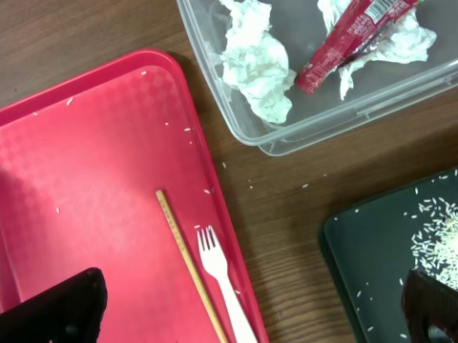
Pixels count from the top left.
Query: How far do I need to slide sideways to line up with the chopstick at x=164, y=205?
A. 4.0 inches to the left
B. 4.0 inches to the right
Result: A. 4.0 inches to the left
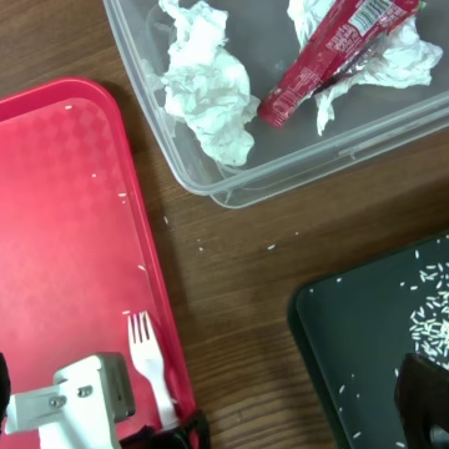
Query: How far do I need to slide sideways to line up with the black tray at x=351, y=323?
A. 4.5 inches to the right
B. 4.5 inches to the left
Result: A. 4.5 inches to the right
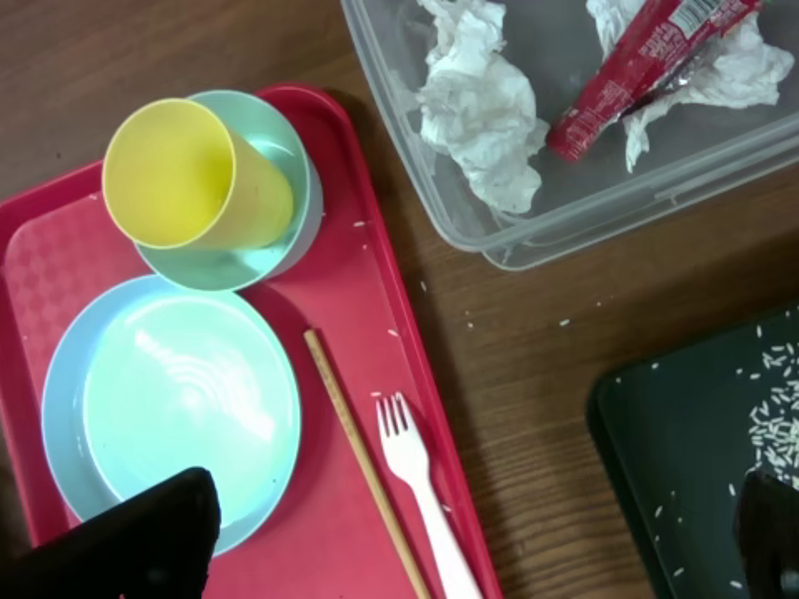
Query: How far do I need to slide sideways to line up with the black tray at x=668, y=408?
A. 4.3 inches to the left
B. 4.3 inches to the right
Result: B. 4.3 inches to the right
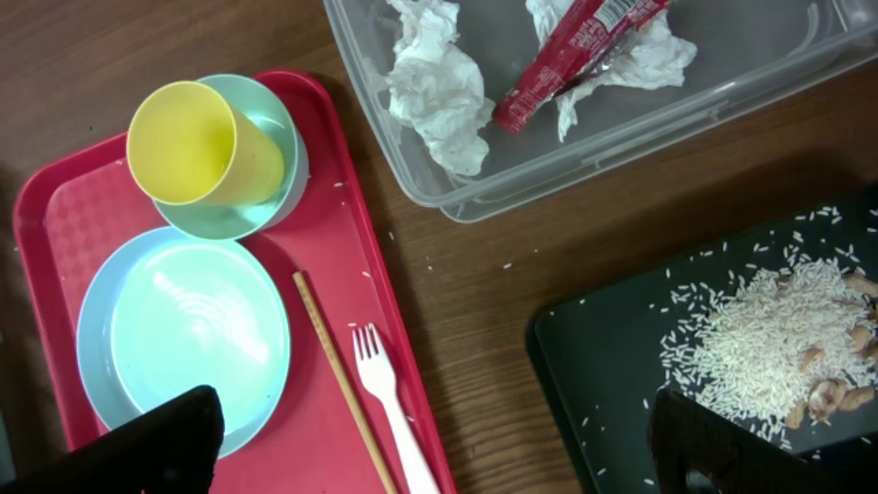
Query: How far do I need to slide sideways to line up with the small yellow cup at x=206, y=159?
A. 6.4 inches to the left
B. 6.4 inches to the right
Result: A. 6.4 inches to the left
